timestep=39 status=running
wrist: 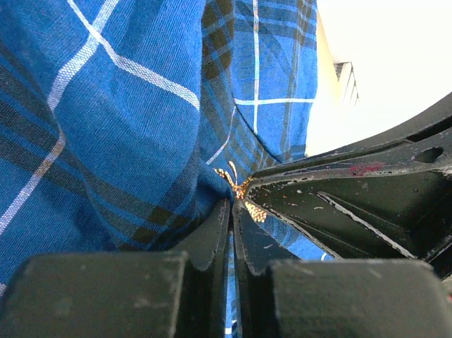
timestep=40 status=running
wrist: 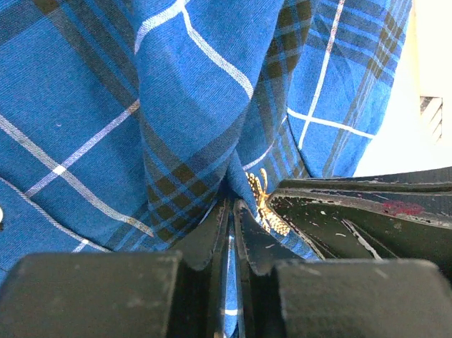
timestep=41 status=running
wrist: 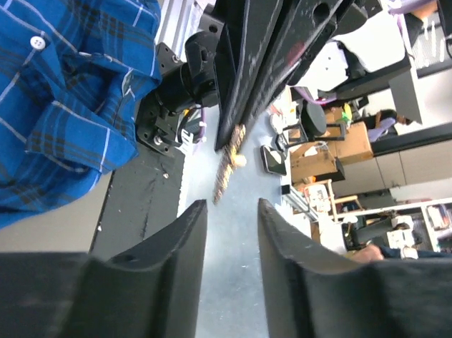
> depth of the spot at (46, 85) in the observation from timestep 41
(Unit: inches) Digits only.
10.2
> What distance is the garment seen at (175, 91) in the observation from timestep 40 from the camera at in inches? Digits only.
3.8
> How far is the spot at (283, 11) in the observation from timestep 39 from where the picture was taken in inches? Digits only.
7.2
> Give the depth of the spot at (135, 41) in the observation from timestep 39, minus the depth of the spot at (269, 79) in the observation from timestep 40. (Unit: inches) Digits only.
-2.4
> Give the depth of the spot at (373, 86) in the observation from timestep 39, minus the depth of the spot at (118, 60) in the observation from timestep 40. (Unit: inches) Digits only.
12.9
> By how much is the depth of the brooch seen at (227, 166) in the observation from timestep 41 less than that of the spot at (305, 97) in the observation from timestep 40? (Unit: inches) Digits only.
1.9
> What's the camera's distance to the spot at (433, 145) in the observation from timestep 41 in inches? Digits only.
147.1
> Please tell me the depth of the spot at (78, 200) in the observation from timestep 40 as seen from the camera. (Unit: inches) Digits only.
4.7
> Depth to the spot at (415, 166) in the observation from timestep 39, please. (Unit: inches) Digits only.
3.9
